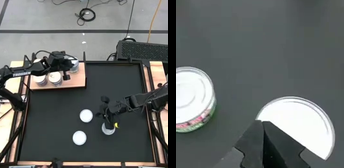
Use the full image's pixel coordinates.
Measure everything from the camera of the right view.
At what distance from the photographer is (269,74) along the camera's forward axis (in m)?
0.319

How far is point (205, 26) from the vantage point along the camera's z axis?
38.4 cm

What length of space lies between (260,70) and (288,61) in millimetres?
46

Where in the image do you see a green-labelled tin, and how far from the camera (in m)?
(182,98), 0.258 m

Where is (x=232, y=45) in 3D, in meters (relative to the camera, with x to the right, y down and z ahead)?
(-0.047, -0.065, 0.354)

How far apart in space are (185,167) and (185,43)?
0.212m

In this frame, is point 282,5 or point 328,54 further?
point 282,5

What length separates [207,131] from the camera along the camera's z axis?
0.267m

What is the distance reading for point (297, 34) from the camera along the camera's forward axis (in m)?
0.367

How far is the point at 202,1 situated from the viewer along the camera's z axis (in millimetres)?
427

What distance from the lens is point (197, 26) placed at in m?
0.383

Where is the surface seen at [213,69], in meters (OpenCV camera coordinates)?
(-0.073, -0.023, 0.325)

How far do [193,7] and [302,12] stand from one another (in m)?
0.214

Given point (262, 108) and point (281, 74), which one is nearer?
point (262, 108)

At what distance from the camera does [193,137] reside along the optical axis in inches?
10.32

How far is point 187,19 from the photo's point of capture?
396mm

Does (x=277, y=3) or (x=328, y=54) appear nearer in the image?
(x=328, y=54)

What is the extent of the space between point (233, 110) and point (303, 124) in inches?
4.30
